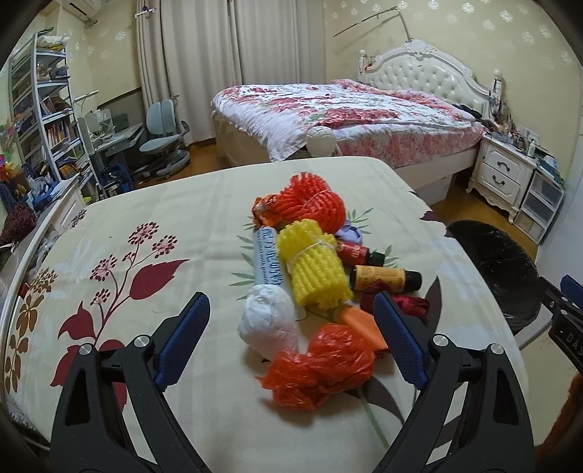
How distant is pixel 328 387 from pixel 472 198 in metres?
2.040

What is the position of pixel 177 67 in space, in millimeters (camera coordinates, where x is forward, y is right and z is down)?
(1809, -1336, -1944)

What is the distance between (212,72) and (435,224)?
2.876 metres

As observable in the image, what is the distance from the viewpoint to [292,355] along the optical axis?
12.5cm

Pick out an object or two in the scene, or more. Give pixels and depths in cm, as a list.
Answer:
- white wadded tissue [269, 322]: 14.0 cm
- floral-cloth worktop [145, 233]: 29.0 cm

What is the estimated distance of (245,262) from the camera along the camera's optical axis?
23.7cm

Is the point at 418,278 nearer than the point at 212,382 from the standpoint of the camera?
No

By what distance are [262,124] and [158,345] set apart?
903mm

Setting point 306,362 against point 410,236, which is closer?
point 306,362

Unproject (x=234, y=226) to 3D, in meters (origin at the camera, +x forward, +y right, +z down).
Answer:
(0.286, -0.076, -0.011)

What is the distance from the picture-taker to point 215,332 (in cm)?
17.6

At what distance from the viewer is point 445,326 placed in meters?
0.163

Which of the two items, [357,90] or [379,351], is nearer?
[379,351]

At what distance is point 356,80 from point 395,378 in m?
3.349

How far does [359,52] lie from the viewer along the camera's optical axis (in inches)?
87.94

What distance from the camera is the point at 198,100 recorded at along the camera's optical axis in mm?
2212

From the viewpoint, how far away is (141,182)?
1964 millimetres

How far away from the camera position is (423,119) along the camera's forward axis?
0.897 m
